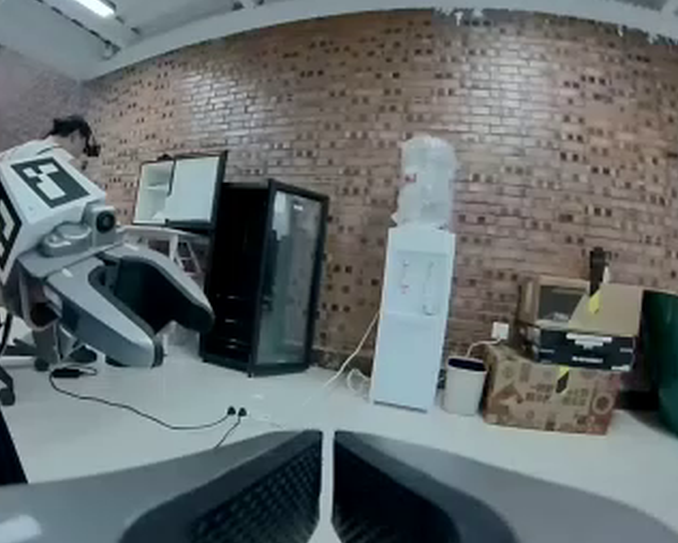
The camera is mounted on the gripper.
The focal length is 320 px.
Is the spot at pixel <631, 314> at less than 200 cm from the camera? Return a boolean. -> true
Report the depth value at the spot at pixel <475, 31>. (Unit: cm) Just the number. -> 175
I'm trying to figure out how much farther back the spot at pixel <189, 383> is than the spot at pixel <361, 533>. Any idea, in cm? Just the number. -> 134
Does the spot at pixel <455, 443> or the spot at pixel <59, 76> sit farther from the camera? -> spot at pixel <59, 76>
